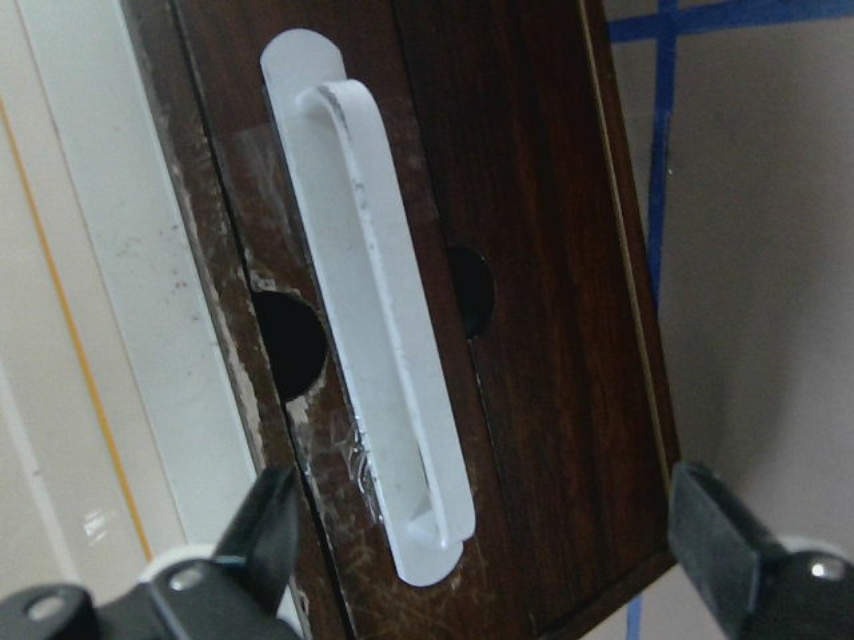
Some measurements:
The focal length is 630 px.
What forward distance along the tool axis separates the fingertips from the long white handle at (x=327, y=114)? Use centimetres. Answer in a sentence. Counting only the direction the gripper points, the long white handle at (x=327, y=114) is ahead of the jaw tips by 5.9cm.
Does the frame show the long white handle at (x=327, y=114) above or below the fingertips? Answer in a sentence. In the frame, the long white handle at (x=327, y=114) is above the fingertips.
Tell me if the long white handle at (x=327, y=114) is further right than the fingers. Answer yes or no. No
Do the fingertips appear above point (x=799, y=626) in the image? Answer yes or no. Yes.
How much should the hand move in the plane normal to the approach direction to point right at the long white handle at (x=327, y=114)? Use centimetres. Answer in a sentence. It's 4.8cm to the left and 9.3cm up in the gripper's frame.
